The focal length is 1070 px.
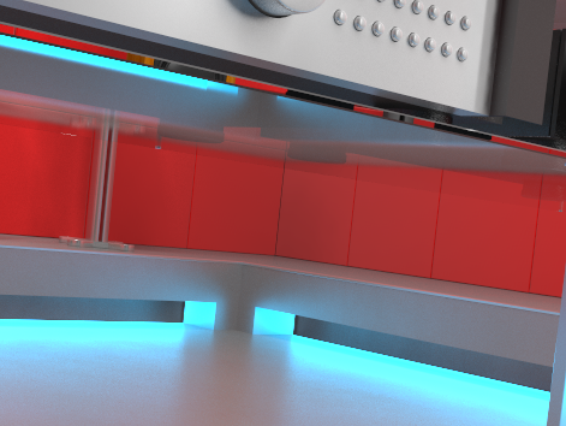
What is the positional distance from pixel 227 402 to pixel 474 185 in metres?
1.40

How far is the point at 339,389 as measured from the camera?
8.99 ft

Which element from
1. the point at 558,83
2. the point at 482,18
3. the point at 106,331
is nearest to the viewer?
the point at 482,18

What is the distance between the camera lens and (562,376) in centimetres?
156

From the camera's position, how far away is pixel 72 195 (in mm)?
4378

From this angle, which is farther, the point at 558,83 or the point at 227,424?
the point at 227,424

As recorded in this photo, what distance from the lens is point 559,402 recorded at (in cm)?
156

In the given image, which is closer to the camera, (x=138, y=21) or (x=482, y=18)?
(x=138, y=21)

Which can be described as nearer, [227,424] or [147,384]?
[227,424]

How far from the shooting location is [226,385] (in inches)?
103

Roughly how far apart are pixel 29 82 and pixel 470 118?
0.90 feet

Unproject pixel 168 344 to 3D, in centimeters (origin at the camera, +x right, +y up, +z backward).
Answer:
(-35, -41, -332)

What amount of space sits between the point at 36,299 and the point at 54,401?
1.48 metres

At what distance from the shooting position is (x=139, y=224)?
458cm

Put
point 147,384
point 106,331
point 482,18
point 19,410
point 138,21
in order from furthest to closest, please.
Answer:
1. point 106,331
2. point 147,384
3. point 19,410
4. point 482,18
5. point 138,21

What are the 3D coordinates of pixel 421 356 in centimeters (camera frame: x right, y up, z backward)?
(46, -48, -349)

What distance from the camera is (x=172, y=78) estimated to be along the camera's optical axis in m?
0.50

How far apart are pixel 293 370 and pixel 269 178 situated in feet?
6.81

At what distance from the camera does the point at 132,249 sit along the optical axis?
12.7 feet

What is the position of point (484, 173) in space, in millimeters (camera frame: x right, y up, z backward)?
(171, 33, -895)

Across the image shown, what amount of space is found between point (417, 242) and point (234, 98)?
3.86m

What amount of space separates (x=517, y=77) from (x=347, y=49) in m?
0.13

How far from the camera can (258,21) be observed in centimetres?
54
